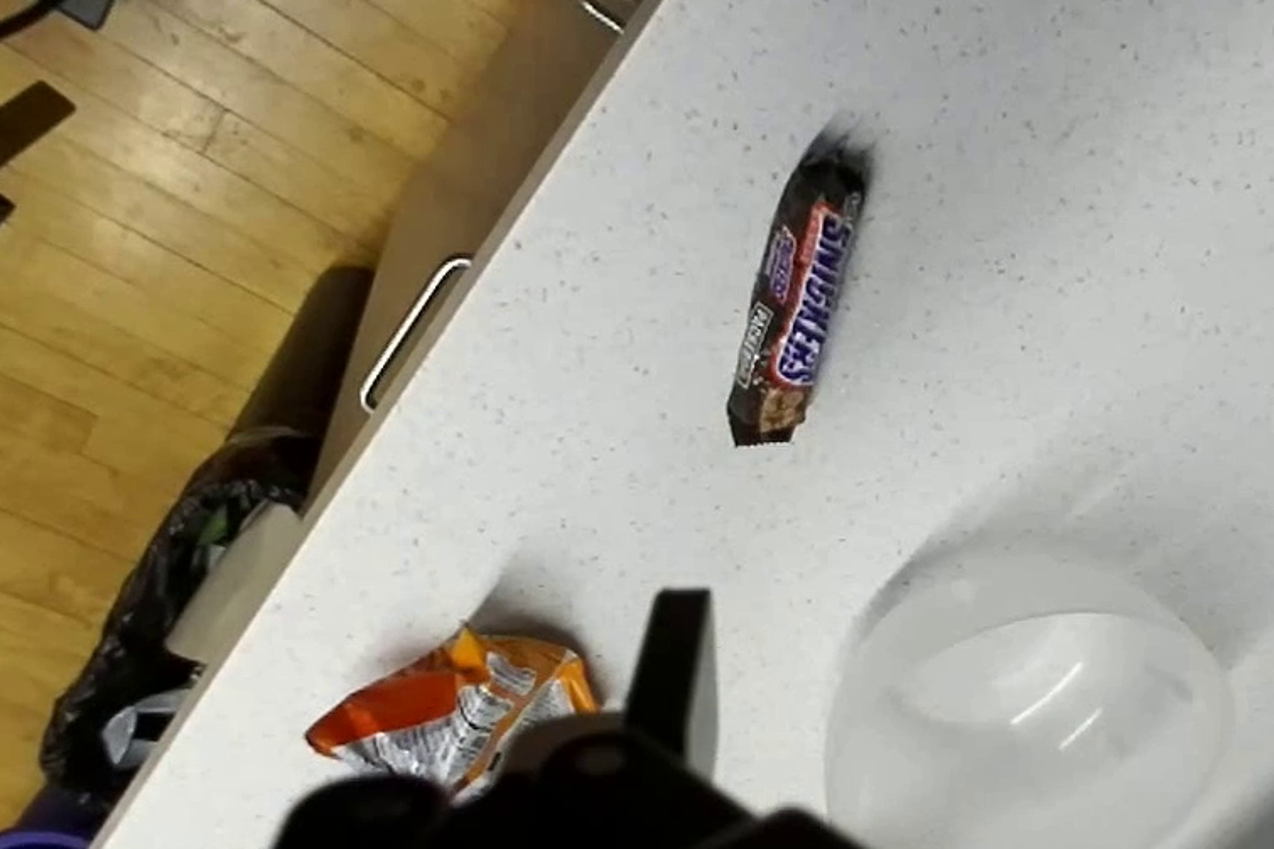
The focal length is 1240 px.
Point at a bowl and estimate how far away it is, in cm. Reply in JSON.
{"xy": [1033, 724], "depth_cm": 67.3}
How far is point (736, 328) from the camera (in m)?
0.518
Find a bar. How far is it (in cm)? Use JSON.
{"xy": [800, 297], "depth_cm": 48.4}
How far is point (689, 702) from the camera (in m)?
0.129
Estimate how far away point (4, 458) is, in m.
1.499
